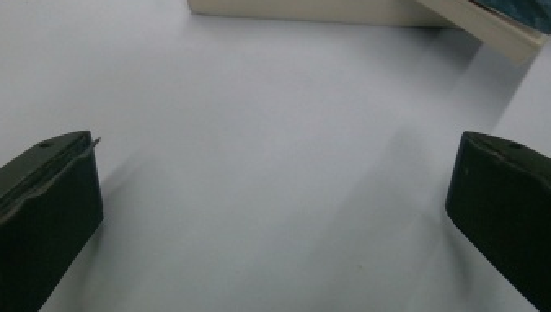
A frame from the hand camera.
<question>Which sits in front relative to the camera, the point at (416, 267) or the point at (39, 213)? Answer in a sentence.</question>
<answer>The point at (39, 213) is closest.</answer>
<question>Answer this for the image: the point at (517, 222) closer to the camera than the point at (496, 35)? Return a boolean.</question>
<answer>True</answer>
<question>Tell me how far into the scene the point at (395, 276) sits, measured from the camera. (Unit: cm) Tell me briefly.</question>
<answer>Approximately 9.5cm.</answer>
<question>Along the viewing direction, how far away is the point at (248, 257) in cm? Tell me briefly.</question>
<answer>About 9.3cm from the camera.</answer>
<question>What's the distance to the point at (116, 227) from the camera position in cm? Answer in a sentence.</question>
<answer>The point at (116, 227) sits about 9.2cm away.</answer>
